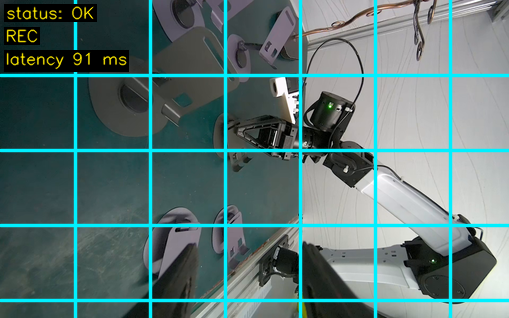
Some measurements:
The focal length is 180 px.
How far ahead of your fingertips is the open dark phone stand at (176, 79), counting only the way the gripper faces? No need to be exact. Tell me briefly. Close to 106 millimeters.
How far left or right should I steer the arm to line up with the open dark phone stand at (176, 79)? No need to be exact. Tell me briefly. 66 millimeters to the left, more or less.
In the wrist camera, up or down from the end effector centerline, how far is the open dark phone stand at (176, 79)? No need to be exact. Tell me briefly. Go 71 millimeters up.
